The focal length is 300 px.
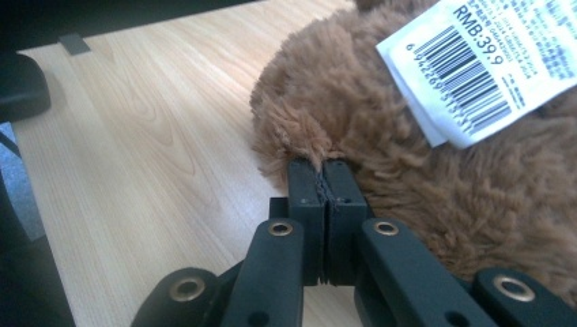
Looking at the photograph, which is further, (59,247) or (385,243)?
(59,247)

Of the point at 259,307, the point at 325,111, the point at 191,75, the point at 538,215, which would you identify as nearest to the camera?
the point at 259,307

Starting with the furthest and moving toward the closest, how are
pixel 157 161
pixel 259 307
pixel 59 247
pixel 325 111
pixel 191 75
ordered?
pixel 191 75 > pixel 157 161 > pixel 59 247 > pixel 325 111 > pixel 259 307

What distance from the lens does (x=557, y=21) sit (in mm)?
82

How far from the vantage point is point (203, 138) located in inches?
10.21

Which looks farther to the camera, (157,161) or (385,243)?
(157,161)

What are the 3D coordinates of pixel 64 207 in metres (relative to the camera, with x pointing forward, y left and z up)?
(0.205, 0.156, -0.031)

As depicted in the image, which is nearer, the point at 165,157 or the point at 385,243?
the point at 385,243

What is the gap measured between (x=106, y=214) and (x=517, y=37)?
9.31 inches

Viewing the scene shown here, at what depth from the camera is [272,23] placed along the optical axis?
0.42m

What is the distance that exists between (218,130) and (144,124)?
0.217 ft

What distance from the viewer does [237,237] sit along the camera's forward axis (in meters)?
0.20

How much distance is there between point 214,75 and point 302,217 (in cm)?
28.1

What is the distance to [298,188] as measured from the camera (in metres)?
0.09

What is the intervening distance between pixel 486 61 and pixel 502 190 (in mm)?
39

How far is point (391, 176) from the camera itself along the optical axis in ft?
0.35

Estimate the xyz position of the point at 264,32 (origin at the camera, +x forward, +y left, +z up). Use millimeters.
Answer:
(401, 32, 178)

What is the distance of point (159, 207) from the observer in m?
0.21

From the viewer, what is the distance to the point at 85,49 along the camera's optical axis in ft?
1.10

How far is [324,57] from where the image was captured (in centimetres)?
12.1

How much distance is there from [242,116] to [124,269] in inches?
6.31

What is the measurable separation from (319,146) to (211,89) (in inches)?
8.99

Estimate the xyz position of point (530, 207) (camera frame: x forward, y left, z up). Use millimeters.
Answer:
(89, -74, -14)
